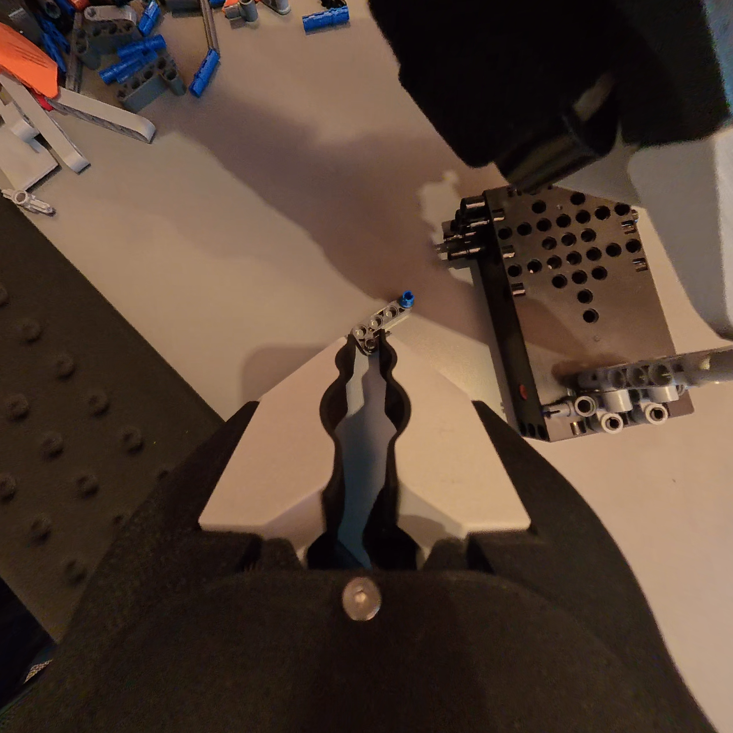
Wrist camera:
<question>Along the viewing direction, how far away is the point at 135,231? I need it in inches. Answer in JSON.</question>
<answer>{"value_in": 6.4}</answer>
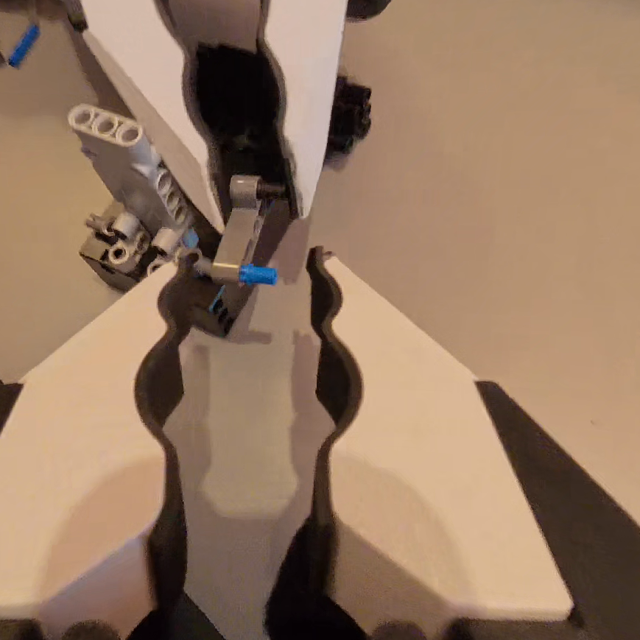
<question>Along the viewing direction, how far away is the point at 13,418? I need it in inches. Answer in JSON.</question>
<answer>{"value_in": 3.2}</answer>
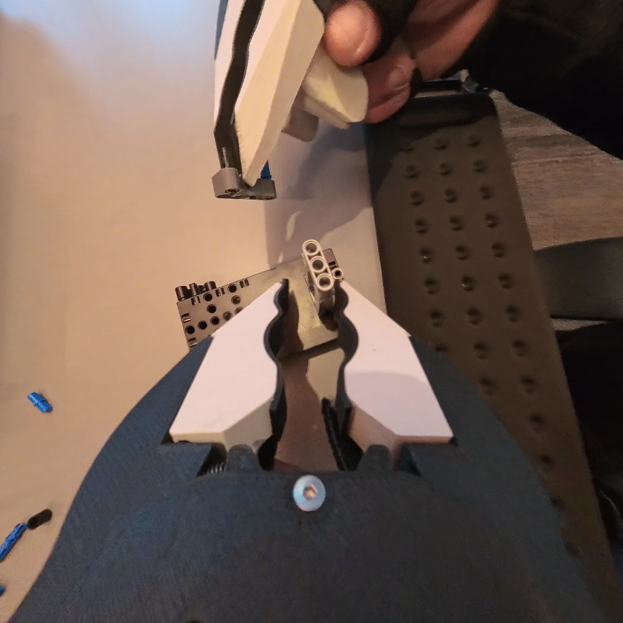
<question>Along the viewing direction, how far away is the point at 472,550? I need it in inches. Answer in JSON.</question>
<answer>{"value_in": 1.7}</answer>
